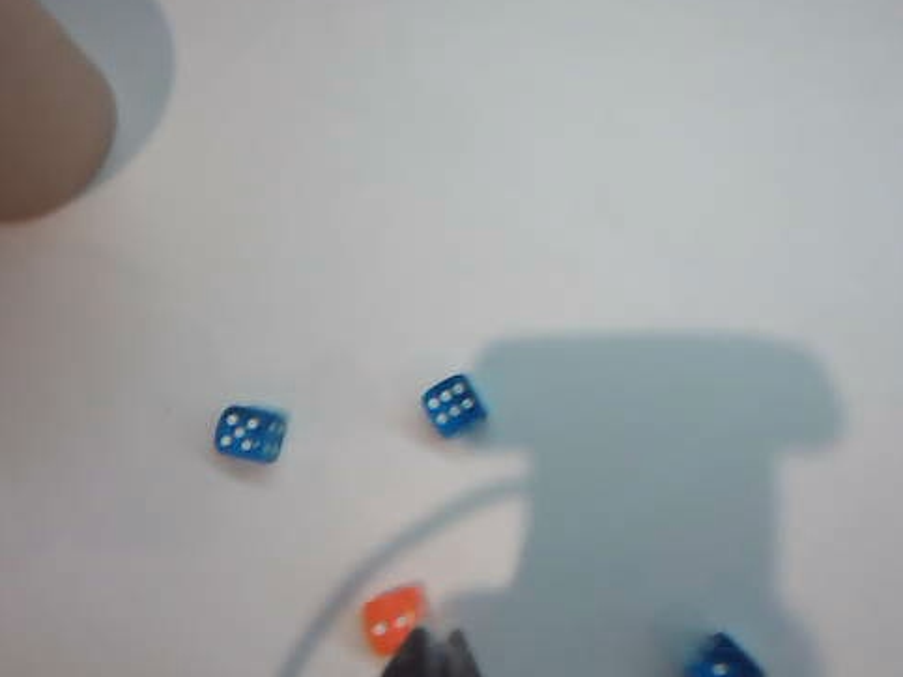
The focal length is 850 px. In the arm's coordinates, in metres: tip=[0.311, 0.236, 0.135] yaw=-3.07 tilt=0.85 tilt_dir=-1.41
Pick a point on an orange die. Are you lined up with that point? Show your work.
Orange die: pixel (395, 612)
Spot straight below the gripper: (522, 594)
Error right in the picture ≈ -0.026 m
Error up in the picture ≈ -0.003 m
Picture right, in the arm's axes = (cos(yaw), sin(yaw)) = (cos(-3.07), sin(-3.07)) = (-0.997, -0.072)
Picture up, in the arm's axes = (-sin(yaw), cos(yaw)) = (0.072, -0.997)
Move = error right × picture right + error up × picture up = -0.026 × (-0.997, -0.072) + (-0.003) × (0.072, -0.997) = (0.026, 0.005) m
Target = tip + move = (0.311, 0.236) + (0.026, 0.005) = (0.337, 0.241) m
Length of the move = √(0.026² + 0.005²) = 0.026 m
Lined up (within 0.02 m)? 0.026 ≥ 0.02, so no
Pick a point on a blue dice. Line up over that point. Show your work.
Blue dice: pixel (722, 676)
Spot straight below the gripper: (522, 594)
Error right in the picture ≈ 0.042 m
Error up in the picture ≈ -0.013 m
Picture right, in the arm's axes = (cos(yaw), sin(yaw)) = (cos(-3.07), sin(-3.07)) = (-0.997, -0.072)
Picture up, in the arm's axes = (-sin(yaw), cos(yaw)) = (0.072, -0.997)
Move = error right × picture right + error up × picture up = 0.042 × (-0.997, -0.072) + (-0.013) × (0.072, -0.997) = (-0.043, 0.010) m
Target = tip + move = (0.311, 0.236) + (-0.043, 0.010) = (0.268, 0.246) m
Length of the move = √((-0.043)² + 0.010²) = 0.044 m
Lined up already (within 0.02 m)? 0.044 ≥ 0.02, so no
